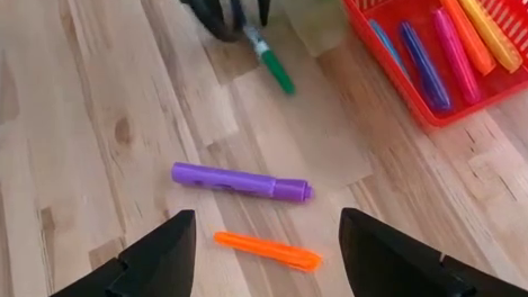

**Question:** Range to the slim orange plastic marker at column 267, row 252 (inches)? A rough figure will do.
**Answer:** 11

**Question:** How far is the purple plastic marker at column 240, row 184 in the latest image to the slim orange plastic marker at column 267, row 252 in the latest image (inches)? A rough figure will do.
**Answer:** 2

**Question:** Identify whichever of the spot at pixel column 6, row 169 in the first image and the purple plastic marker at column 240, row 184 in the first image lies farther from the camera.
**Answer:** spot at pixel column 6, row 169 in the first image

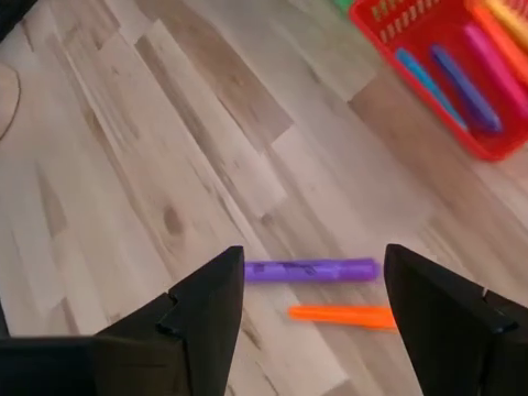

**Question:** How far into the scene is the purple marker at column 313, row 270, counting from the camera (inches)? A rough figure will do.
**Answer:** 11

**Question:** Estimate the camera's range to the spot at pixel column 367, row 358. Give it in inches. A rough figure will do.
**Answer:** 10

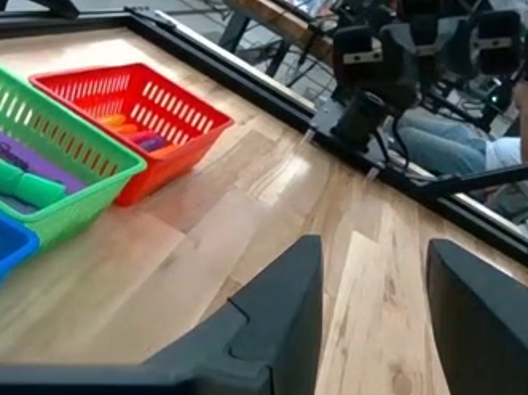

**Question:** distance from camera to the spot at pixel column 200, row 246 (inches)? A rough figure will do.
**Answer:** 16

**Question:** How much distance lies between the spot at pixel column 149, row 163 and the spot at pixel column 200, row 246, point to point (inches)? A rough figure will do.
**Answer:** 3

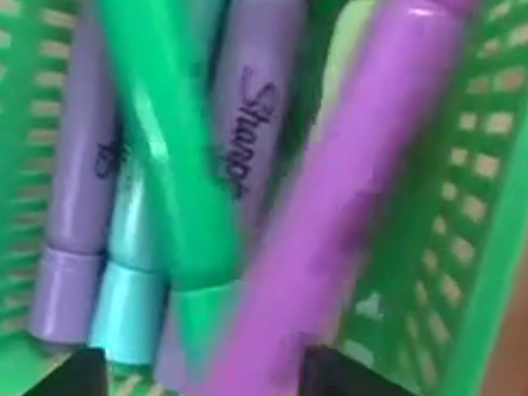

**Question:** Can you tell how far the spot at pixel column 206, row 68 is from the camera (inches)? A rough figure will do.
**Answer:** 6

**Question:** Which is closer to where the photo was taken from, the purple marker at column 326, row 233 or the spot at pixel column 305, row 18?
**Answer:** purple marker at column 326, row 233

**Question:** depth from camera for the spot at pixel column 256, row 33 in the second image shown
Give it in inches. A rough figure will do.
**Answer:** 14

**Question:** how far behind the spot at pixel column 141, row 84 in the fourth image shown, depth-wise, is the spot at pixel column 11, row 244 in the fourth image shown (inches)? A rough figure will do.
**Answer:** 1

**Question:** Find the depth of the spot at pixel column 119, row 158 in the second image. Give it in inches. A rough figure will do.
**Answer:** 16

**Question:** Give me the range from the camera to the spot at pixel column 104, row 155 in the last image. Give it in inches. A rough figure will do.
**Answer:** 6

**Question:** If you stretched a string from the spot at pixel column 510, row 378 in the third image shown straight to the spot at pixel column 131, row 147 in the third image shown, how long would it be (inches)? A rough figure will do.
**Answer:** 13

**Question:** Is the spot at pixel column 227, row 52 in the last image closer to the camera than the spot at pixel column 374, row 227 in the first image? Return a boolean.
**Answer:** false

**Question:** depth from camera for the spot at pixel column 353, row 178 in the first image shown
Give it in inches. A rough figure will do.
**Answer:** 12

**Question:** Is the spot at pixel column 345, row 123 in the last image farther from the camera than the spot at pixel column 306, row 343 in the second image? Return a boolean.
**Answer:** false

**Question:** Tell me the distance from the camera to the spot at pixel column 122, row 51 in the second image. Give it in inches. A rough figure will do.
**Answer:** 17

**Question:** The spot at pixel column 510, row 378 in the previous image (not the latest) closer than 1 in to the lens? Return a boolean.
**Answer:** false

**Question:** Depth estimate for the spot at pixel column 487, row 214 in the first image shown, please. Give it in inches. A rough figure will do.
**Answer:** 10

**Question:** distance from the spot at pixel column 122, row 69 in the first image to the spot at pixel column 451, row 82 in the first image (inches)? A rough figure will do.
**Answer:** 12

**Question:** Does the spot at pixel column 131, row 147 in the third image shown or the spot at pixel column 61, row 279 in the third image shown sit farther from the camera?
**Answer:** spot at pixel column 131, row 147 in the third image shown

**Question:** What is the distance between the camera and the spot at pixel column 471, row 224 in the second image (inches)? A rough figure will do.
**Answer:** 10

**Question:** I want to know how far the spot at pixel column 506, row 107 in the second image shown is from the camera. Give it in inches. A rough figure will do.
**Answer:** 10

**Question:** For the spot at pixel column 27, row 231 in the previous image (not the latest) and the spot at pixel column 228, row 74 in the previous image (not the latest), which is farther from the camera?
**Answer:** spot at pixel column 228, row 74 in the previous image (not the latest)

